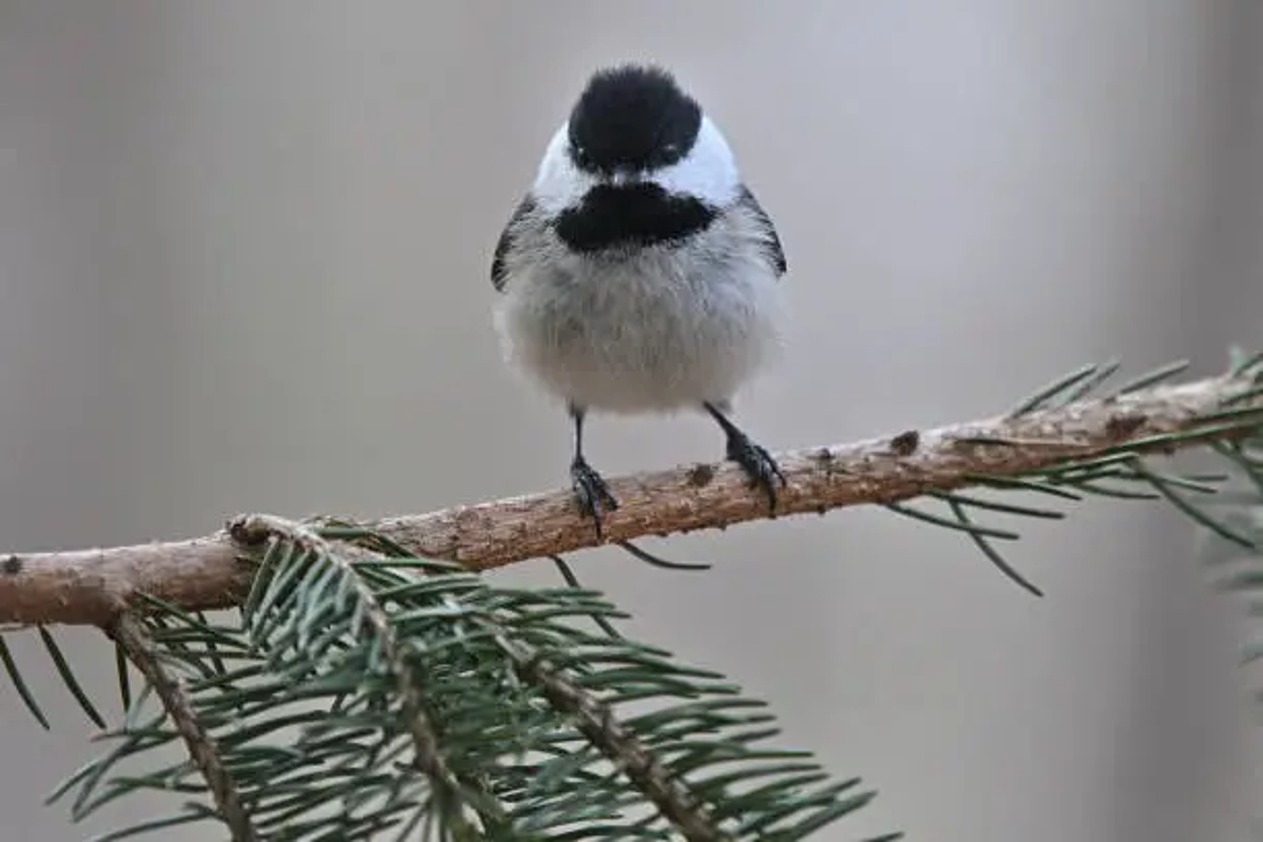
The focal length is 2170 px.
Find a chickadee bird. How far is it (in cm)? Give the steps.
Pixel: (640, 271)
Edge pixels: (599, 531), (620, 69)
Span in the image = sqrt((620 - 599)^2 + (531 - 69)^2) = 462 px
Real span ≈ 9.1 cm
Depth = focal length * real span / span in the image = 2170 * 9.1 / 462 = 42.7 cm
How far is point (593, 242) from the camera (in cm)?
42.3
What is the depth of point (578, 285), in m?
0.422
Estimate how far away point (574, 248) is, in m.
0.425
